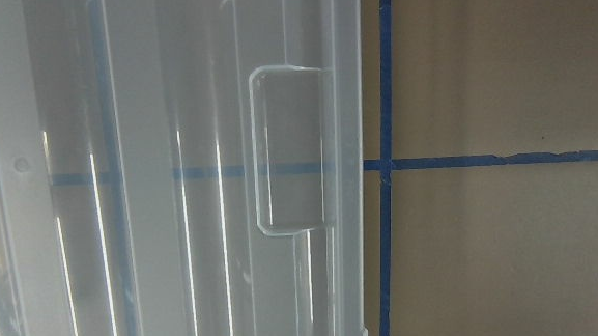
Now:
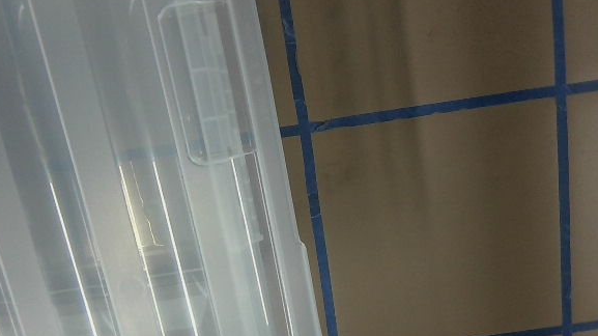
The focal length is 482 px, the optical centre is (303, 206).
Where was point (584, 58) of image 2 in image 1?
[409, 136]
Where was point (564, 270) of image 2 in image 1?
out of view
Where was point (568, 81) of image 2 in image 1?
[393, 156]
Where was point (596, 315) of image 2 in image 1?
out of view
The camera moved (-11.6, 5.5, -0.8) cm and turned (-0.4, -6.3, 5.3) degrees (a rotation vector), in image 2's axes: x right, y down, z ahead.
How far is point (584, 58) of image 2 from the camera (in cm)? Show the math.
Match in image 1: (409, 136)
Lens distortion: small
With the camera's turn undone = (409, 136) rotated by (0.4, 6.3, -5.3) degrees = (459, 118)
Disparity in x = 459 - 584 = -125 px
Pixels from centre = 459 - 303 = 156 px
Depth = (focal length * move right - pixels from centre * move ahead) / disparity = (482 * (-11.6) - 156 * (-0.8)) / (-125) = (-5591.2 - (-124.8)) / (-125) = -5466.4 / (-125) = 43.7 cm
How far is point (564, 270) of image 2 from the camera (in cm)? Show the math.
Match in image 1: out of view, so can't triangulate
Depth by eye ~ 47.7 cm
